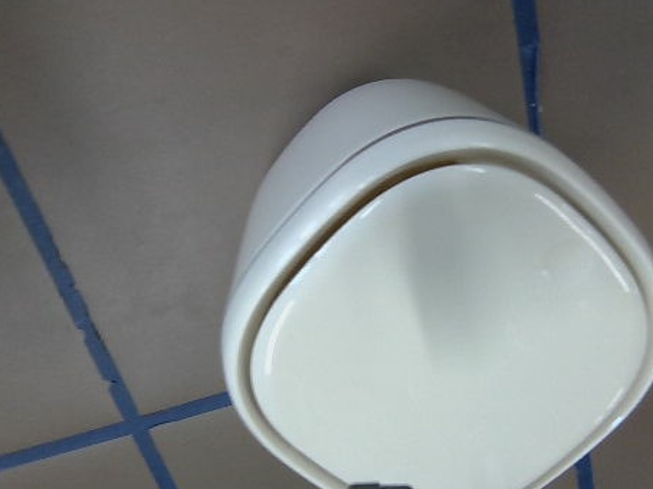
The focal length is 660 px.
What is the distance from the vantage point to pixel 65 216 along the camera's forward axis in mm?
319

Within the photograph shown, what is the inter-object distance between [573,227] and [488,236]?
2.5cm

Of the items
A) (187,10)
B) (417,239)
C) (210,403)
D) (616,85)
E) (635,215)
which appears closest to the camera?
(417,239)

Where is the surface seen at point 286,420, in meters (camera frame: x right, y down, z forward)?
(-0.013, 0.056, 0.209)

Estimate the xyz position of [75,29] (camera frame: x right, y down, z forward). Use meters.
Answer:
(-0.106, -0.091, 0.287)

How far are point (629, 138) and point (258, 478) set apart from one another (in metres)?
0.273

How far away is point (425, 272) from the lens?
190mm

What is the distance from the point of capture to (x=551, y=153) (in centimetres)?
18.4

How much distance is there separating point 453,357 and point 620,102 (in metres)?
0.180

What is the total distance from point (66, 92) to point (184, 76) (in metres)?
0.052

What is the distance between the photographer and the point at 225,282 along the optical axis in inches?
13.29

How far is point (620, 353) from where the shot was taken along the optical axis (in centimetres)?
20.7

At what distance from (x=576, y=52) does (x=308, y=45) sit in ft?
0.396

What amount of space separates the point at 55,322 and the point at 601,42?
0.971 feet

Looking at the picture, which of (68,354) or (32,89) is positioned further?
(68,354)

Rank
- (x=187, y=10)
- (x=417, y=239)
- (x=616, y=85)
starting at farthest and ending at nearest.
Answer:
(x=616, y=85) > (x=187, y=10) > (x=417, y=239)

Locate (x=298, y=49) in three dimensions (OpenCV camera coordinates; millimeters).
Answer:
(-12, -85, 296)

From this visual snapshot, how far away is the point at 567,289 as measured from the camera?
0.195 metres

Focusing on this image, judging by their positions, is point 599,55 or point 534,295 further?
point 599,55

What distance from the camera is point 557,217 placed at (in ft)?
0.613

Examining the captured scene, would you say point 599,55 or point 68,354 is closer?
point 599,55

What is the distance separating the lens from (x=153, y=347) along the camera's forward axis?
0.349 m

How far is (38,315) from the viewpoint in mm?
338
